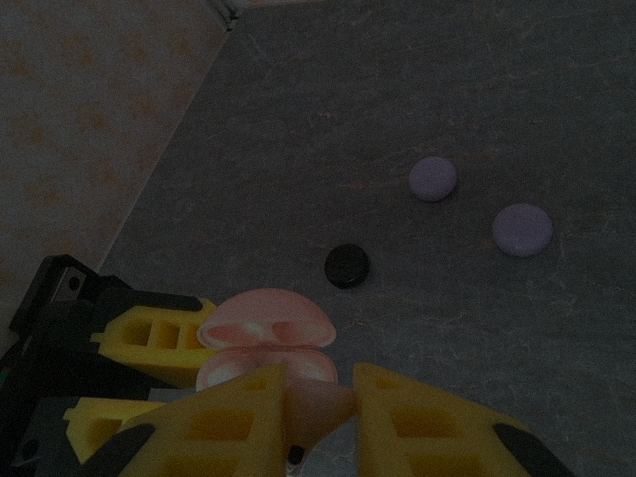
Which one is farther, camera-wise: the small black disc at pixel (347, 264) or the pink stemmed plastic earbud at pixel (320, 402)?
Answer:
small black disc
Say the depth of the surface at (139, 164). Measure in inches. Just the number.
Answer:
28.6
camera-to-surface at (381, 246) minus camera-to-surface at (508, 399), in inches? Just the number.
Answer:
4.0
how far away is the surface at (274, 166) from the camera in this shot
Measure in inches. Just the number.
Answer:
21.1
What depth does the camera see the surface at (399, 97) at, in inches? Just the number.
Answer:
19.1
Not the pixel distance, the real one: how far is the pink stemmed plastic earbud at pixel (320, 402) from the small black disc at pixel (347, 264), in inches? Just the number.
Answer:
12.7
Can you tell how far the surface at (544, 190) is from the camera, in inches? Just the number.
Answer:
14.5
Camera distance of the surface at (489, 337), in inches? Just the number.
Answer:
13.4
